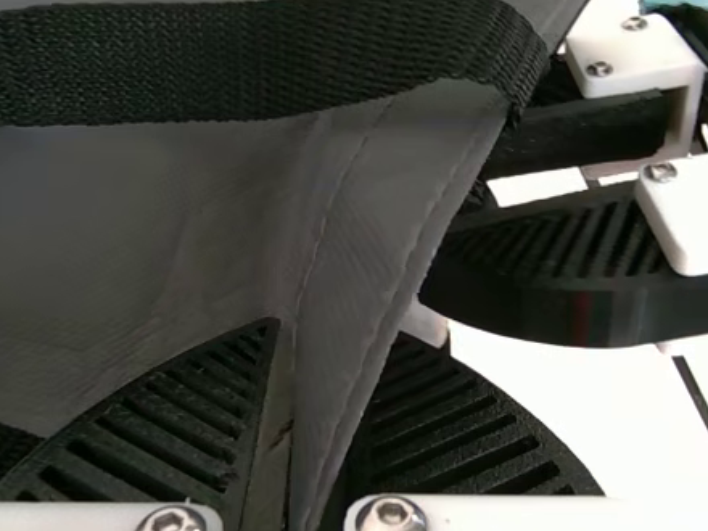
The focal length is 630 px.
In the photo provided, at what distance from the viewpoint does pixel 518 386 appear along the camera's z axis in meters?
0.443

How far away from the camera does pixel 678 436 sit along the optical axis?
0.507 meters

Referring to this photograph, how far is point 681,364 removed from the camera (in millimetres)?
536

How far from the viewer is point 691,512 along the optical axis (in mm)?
486

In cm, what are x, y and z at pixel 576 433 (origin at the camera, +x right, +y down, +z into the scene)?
(16.4, 12.4, 45.5)

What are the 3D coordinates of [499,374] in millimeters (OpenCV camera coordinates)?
(103, 77, 439)

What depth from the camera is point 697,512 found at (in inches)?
19.30

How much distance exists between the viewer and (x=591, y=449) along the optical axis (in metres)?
0.456

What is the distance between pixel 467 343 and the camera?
1.426 feet

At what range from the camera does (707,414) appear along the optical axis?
0.534 metres

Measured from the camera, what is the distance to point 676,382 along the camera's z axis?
0.527 metres
